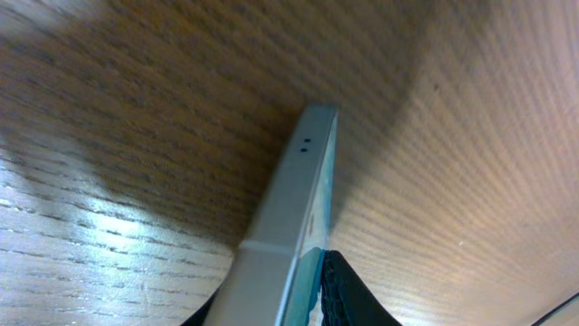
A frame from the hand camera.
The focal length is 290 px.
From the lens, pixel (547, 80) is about 98 millimeters away.
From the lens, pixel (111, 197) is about 65 millimeters away.
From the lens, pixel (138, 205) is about 68 millimeters away.
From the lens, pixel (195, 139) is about 64 millimeters away.
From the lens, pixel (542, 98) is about 103 millimeters away.
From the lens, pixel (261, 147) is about 72 millimeters away.
